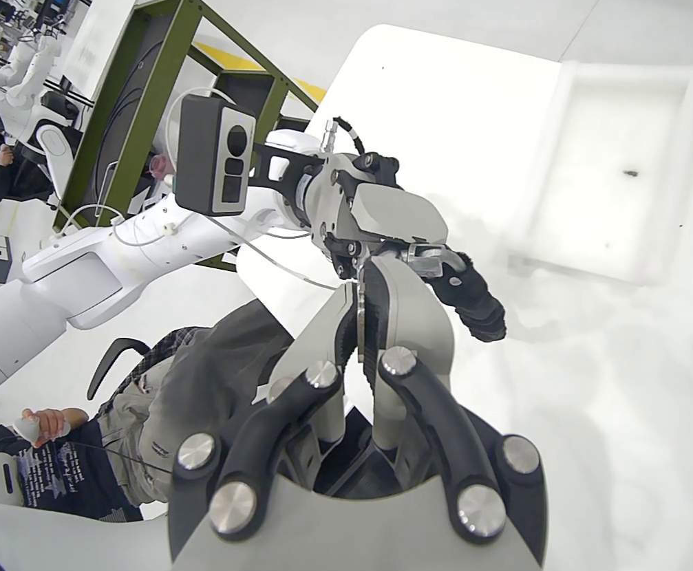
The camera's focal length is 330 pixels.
Behind pixel (x=265, y=84), at a greater camera distance, sits pixel (x=96, y=344), by 126.3 cm.
When pixel (x=162, y=262) and pixel (x=158, y=38) are compared by distance to the camera, the closer is pixel (x=162, y=262).
From where the picture was taken, pixel (x=561, y=110) is about 38.5 cm away.
Looking at pixel (x=564, y=340) and pixel (x=239, y=433), the one further back is pixel (x=564, y=340).
